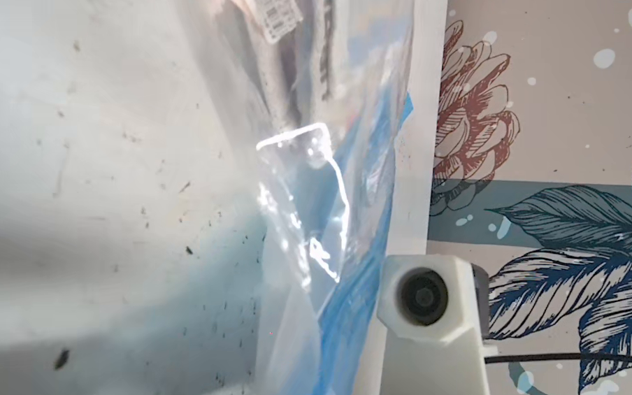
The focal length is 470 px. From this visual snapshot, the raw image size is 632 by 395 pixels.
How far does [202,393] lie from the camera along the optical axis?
0.461 ft

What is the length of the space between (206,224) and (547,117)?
0.639 meters

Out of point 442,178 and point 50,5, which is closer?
point 50,5

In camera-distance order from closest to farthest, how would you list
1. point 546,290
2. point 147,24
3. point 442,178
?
point 147,24
point 546,290
point 442,178

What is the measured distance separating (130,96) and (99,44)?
12mm

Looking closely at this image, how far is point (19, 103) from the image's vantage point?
0.076 metres

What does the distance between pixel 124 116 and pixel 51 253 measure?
0.101 feet

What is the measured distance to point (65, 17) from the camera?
0.083 m

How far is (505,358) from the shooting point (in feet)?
2.147

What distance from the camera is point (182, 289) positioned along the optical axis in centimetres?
12.6

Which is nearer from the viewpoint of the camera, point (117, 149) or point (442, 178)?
point (117, 149)

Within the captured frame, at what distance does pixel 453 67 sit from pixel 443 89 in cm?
3.2

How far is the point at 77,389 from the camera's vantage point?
9.5 centimetres

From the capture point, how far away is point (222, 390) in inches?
5.98

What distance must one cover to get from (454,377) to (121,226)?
13.8 cm

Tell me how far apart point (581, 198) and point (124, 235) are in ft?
2.163

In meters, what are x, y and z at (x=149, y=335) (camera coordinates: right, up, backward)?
(-0.043, -0.033, -0.115)

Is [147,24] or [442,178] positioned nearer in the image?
[147,24]

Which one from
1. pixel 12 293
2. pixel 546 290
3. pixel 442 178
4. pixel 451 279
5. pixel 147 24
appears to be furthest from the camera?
pixel 442 178

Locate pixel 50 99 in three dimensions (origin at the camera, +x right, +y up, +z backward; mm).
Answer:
(-48, 16, -82)

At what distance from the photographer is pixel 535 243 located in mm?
658

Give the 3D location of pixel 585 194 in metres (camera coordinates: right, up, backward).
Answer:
(0.341, 0.001, -0.639)

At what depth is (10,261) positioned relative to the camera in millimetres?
78
